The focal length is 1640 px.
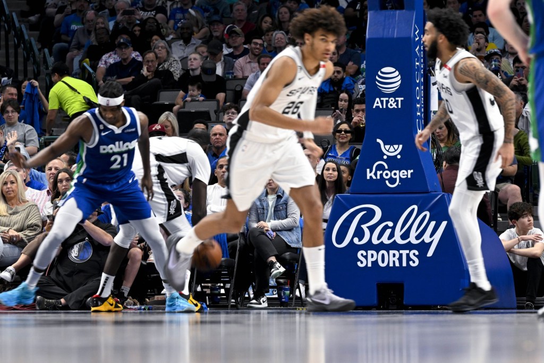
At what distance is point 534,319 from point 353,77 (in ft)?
53.1

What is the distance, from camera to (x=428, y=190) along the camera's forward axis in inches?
541

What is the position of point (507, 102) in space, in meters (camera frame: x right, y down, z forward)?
(1.57, -0.53, 10.96)

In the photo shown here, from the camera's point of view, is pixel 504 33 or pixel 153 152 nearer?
pixel 504 33

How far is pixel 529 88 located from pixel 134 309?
25.7 feet

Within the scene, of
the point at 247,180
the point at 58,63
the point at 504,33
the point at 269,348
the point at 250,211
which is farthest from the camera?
the point at 58,63

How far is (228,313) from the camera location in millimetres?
12911

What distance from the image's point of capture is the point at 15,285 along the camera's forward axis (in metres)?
17.6

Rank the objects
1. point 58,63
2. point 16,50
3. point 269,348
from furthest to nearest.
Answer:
point 16,50 → point 58,63 → point 269,348

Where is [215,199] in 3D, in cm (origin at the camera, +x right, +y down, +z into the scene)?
(-62, 19, 1794)

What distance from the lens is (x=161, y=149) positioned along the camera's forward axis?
14454 millimetres

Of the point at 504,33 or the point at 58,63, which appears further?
the point at 58,63

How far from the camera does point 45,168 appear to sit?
19.1m

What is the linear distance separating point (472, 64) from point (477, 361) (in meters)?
6.16

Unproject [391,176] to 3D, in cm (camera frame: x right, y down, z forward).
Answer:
(100, -4, 1381)

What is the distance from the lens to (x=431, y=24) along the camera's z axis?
1155 centimetres

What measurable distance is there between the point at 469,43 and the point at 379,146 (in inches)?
480

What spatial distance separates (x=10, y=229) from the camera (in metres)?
17.2

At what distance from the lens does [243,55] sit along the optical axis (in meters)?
27.7

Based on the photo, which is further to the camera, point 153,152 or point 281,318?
point 153,152

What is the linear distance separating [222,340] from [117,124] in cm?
598

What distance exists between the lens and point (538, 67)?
27.4 feet

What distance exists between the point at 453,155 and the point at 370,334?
9054 mm
